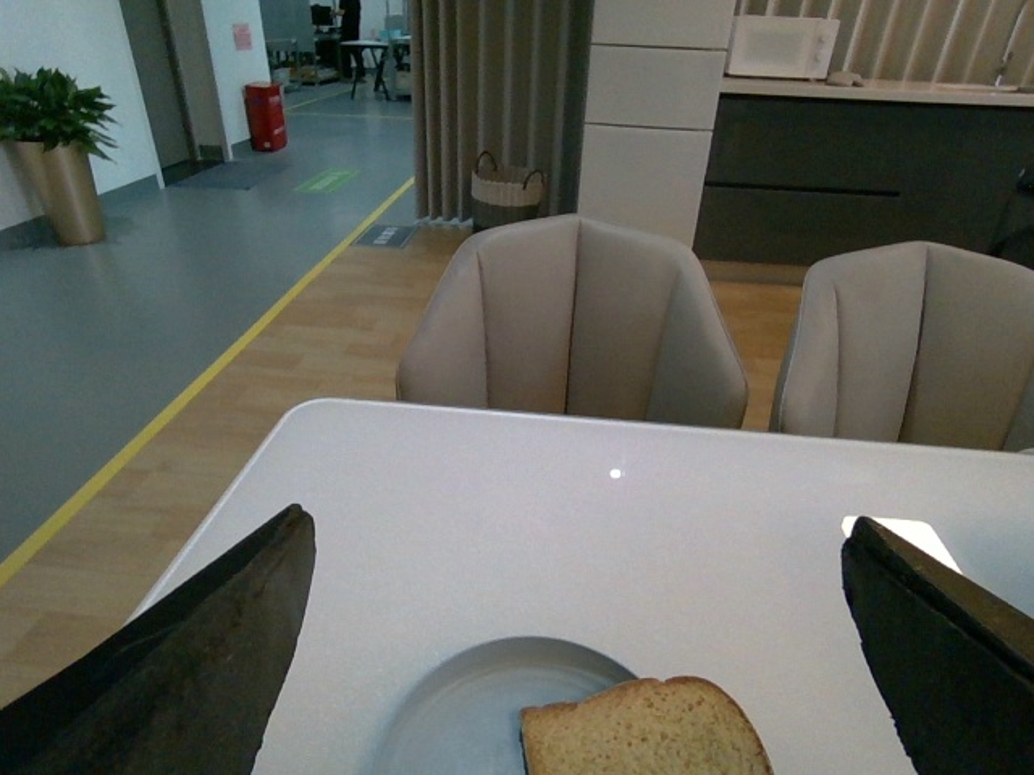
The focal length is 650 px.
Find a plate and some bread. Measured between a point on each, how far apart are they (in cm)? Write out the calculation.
Plate: pixel (469, 709), depth ≈ 44.8 cm
Bread: pixel (647, 737), depth ≈ 39.6 cm
Gap across the image ≈ 11.4 cm
Depth gap = 44.8 − 39.6 = 5.2 cm
Straight-line distance = √(gap across the image² + depth gap²) = √(11.4² + 5.2²) = 12.5 cm
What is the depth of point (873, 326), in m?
0.852
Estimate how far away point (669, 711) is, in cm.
40.7
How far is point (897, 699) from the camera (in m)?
0.088
